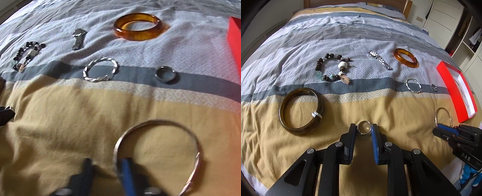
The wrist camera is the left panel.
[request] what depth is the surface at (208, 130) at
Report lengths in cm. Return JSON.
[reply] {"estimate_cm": 10.8}
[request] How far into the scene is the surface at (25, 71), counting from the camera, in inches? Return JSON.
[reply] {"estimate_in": 8.0}
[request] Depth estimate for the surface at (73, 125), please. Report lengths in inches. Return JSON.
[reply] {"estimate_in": 5.1}
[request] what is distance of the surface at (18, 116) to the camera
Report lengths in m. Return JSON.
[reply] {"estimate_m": 0.144}
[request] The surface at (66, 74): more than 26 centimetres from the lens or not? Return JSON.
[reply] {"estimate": false}
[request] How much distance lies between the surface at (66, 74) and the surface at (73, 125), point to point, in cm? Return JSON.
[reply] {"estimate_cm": 7.6}
